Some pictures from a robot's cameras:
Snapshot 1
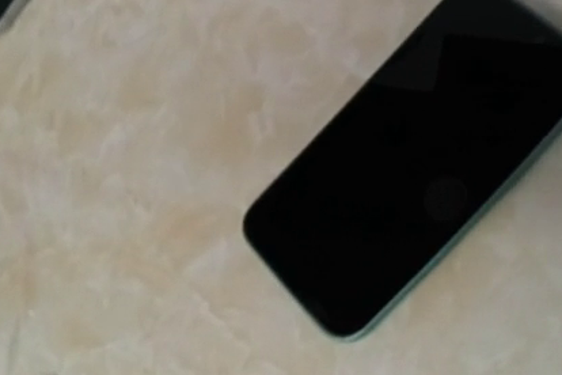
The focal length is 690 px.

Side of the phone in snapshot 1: right.
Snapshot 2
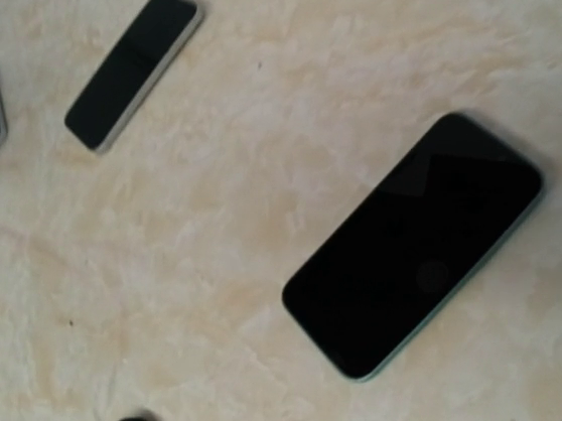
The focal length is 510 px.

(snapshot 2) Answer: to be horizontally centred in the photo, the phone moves left.
